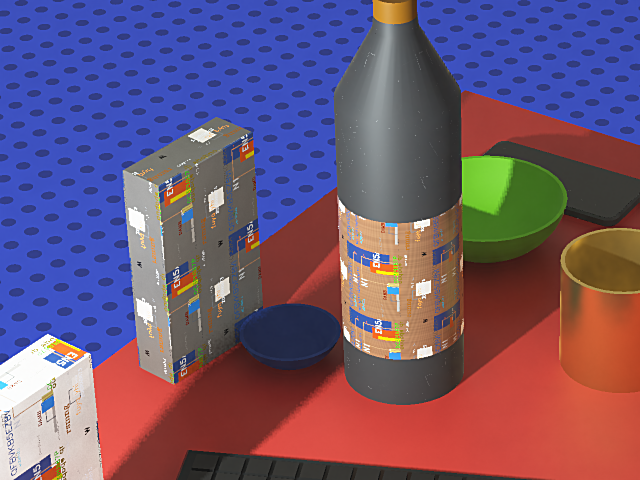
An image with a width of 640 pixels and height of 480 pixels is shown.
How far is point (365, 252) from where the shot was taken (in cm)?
193.3

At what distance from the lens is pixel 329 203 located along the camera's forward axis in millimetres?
2231

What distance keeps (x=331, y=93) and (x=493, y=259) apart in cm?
202.7

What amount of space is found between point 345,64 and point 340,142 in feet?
7.566

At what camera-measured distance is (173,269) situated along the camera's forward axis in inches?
77.86

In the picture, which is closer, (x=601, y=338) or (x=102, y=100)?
(x=601, y=338)

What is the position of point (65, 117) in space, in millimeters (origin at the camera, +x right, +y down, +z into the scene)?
(-377, -182, 4099)

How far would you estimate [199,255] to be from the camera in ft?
6.545

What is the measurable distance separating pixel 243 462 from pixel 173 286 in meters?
0.149

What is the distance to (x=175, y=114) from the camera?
13.432 feet

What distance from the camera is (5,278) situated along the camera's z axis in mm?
3735

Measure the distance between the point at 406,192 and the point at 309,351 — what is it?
20.1 cm

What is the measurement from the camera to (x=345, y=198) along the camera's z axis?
1.926 meters

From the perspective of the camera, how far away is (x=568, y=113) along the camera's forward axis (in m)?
4.053

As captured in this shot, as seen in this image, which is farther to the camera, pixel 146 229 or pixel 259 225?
pixel 259 225

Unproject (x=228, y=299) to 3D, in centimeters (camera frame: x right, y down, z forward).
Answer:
(-6.8, 4.4, 203.9)

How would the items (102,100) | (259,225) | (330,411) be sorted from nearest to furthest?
(330,411)
(259,225)
(102,100)

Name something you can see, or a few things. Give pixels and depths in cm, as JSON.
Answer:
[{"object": "box", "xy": [193, 247], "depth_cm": 198.6}, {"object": "bottle", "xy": [400, 213], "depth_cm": 190.7}]
